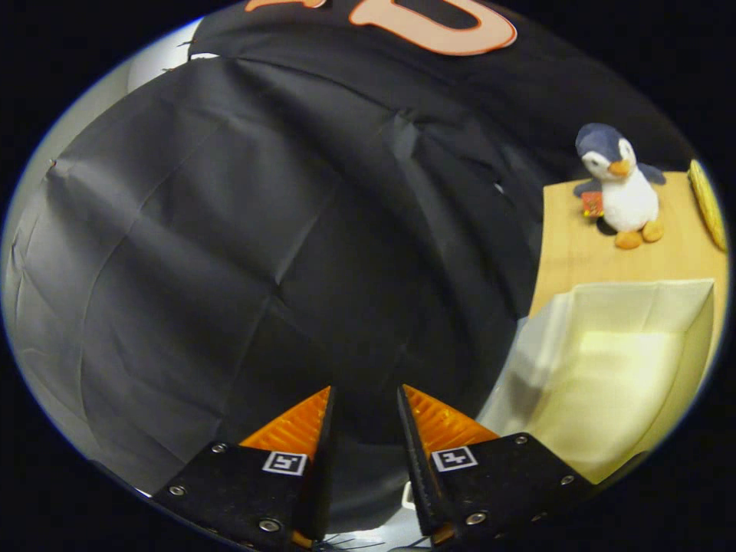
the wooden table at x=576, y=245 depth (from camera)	346 millimetres.
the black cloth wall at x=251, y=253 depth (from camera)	463 millimetres.
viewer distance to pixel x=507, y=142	551 millimetres.
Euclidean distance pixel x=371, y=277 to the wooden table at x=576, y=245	453 millimetres.
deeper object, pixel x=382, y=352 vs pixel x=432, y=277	Pixel x=432, y=277.
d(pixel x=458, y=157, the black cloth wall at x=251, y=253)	628 millimetres.
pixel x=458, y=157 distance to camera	627 millimetres.
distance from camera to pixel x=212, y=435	354 millimetres.
